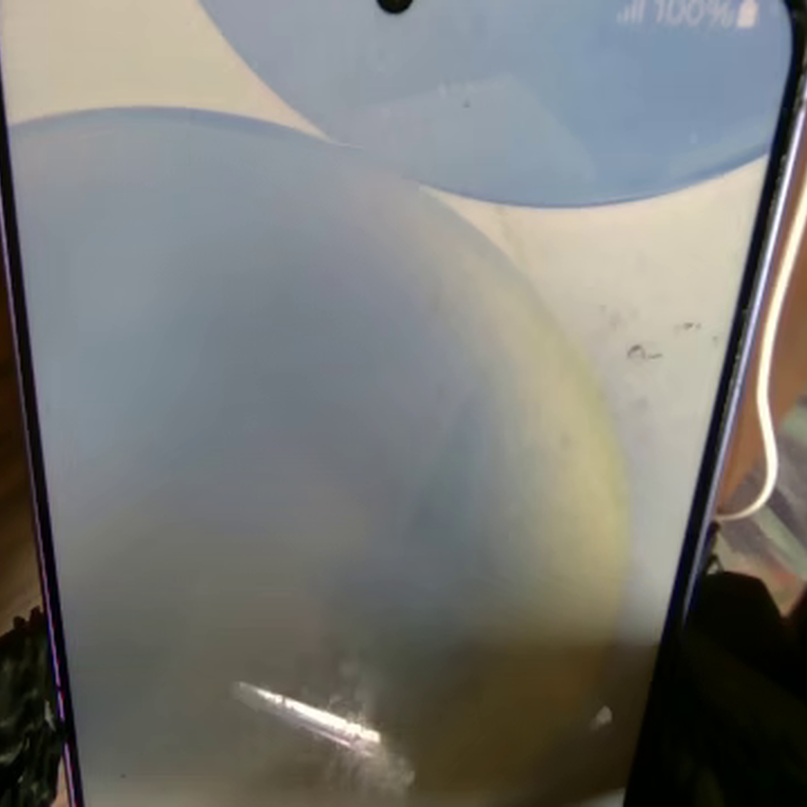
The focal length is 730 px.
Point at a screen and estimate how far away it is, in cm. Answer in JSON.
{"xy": [388, 404], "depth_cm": 7.2}
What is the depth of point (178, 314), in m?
0.07
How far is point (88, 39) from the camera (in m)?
0.06
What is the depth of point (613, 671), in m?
0.08
